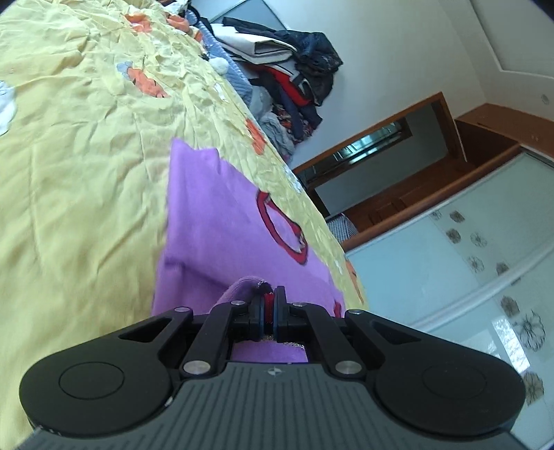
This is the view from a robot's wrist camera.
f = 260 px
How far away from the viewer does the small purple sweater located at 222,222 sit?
0.29 m.
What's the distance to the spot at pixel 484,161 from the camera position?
1.95 m.
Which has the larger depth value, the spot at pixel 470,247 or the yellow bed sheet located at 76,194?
The spot at pixel 470,247.
